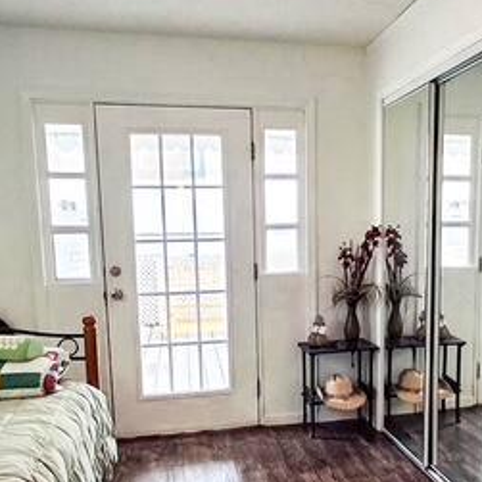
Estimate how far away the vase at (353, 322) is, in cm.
364.1
